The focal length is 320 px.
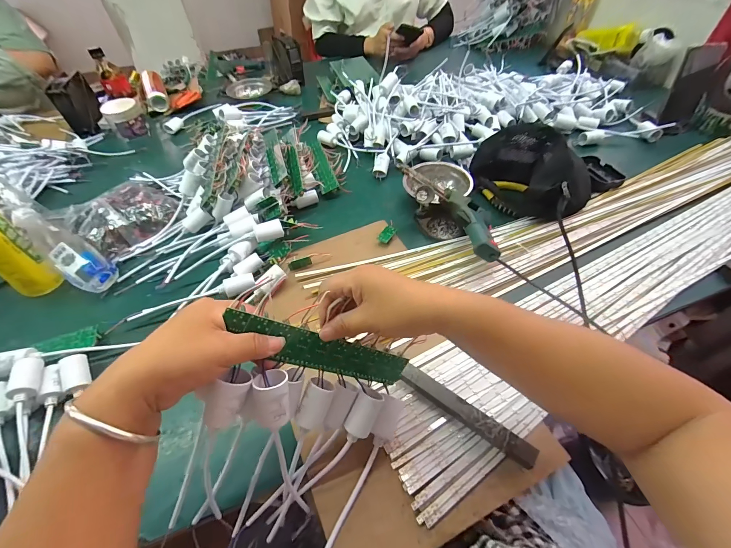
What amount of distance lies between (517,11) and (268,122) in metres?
0.866

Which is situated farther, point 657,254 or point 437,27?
point 437,27

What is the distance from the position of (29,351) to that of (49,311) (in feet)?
0.443

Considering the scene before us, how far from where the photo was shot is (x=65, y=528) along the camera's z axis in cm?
18.0

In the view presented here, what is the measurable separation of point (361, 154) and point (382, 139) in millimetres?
59

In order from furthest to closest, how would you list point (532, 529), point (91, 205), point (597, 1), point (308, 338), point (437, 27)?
point (437, 27) > point (597, 1) > point (91, 205) > point (532, 529) > point (308, 338)

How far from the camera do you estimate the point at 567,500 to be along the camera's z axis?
1.410ft

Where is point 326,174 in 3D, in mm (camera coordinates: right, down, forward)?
(-83, -210, 674)

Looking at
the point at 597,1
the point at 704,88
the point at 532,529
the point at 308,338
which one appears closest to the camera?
the point at 308,338

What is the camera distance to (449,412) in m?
0.374

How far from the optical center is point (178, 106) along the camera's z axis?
0.911 metres

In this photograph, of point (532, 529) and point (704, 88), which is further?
point (704, 88)

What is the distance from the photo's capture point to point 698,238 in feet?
1.709

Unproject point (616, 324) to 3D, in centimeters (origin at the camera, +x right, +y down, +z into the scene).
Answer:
(34.1, 6.8, 43.7)

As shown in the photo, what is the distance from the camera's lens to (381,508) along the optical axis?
0.327 metres

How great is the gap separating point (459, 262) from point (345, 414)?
0.292 metres

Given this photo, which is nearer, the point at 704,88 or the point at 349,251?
the point at 349,251

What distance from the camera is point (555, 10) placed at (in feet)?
3.381

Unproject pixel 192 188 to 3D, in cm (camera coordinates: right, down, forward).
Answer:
(-32.7, -16.2, 60.6)

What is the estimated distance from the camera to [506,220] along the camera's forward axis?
1.979 ft

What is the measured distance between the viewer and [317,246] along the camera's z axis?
1.828 ft

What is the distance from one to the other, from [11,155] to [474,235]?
3.206 ft

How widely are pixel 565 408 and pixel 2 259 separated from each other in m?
0.747
